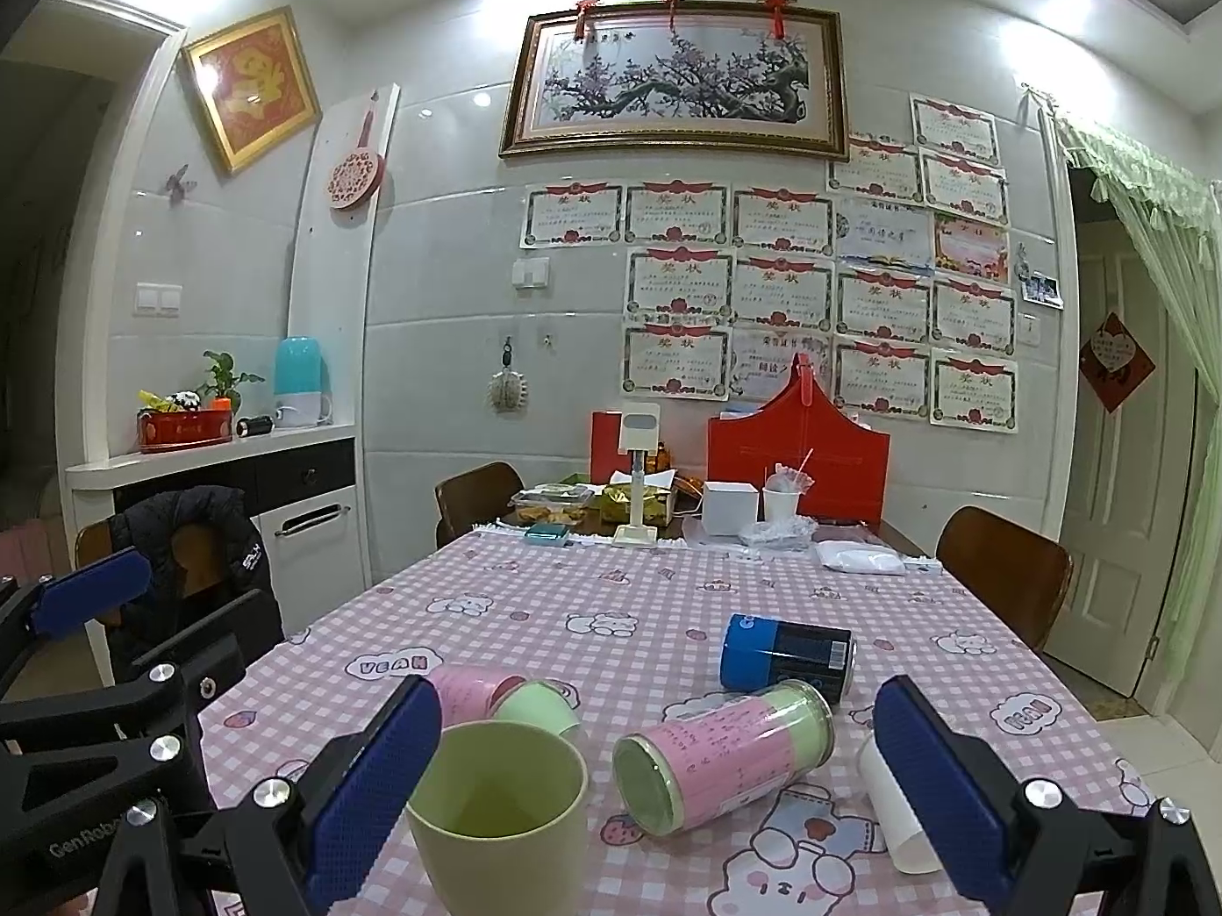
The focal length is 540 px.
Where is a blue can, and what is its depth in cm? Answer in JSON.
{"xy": [785, 649], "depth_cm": 44.0}
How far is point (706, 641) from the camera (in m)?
0.577
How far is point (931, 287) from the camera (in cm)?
122.5
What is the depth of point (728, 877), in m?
0.261
